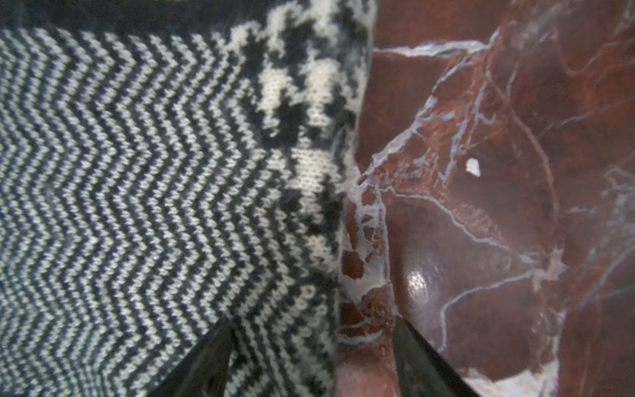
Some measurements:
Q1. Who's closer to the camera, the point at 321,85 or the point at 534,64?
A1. The point at 321,85

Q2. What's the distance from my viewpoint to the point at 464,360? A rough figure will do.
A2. 101 millimeters

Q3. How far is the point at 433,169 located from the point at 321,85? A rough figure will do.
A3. 61 millimeters

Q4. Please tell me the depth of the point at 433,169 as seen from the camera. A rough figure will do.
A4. 97 millimeters

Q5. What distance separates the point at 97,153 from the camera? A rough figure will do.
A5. 99 millimeters

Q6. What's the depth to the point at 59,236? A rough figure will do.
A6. 107 millimeters

